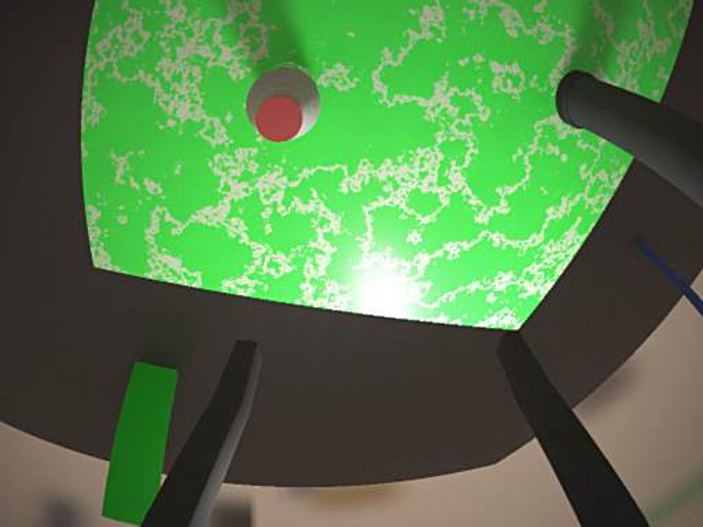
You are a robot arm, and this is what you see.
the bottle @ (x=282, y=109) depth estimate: 0.2 m
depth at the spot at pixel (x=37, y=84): 0.7 m
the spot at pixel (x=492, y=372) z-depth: 2.3 m
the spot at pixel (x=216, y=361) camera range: 1.7 m
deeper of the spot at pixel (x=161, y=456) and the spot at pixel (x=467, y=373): the spot at pixel (x=467, y=373)
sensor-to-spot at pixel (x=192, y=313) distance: 1.5 m
